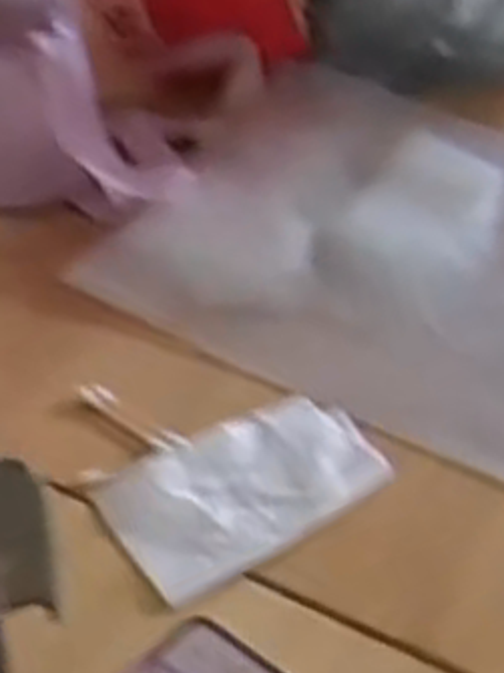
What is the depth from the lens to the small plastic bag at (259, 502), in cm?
78.9
